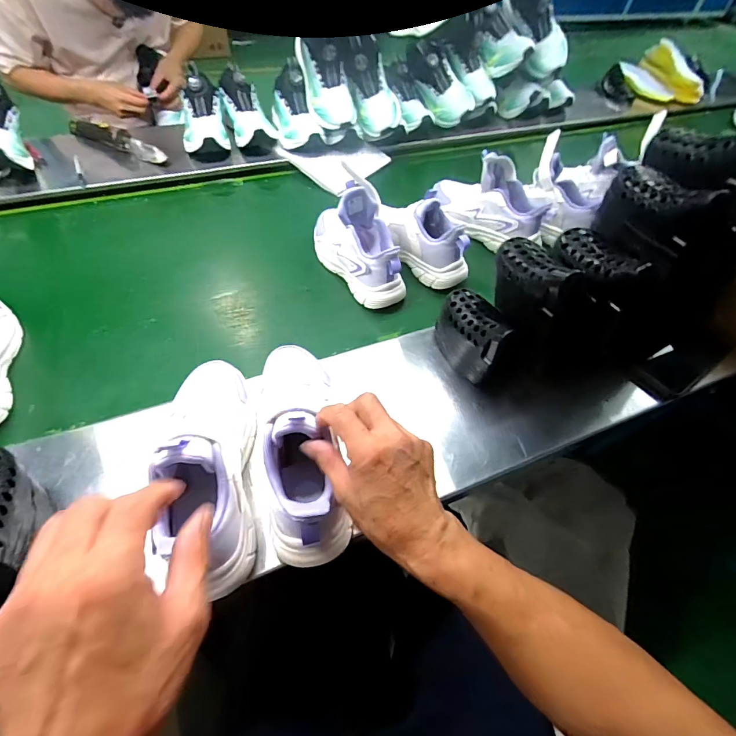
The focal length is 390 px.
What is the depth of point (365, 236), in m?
0.600
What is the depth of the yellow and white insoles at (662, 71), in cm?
123.1
